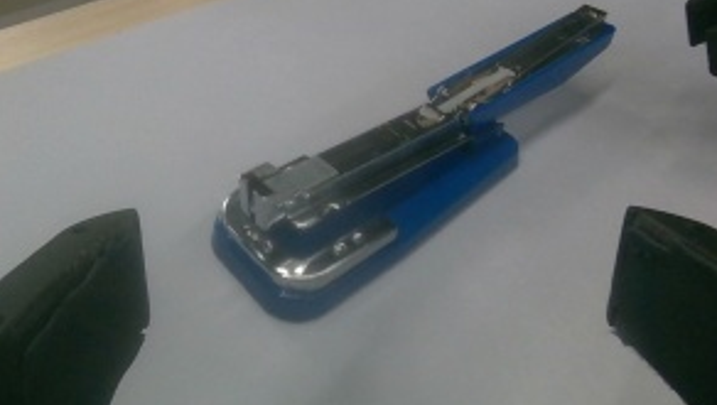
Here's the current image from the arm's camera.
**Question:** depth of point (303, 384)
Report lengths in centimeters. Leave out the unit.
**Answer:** 16.2

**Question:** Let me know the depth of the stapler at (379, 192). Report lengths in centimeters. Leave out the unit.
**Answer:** 19.5

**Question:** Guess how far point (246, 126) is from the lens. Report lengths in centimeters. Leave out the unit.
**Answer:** 25.3

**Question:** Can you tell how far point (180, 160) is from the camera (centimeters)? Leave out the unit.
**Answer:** 23.2

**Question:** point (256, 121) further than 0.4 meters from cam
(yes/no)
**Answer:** no

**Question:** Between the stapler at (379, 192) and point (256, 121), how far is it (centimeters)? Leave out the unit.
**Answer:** 9.1

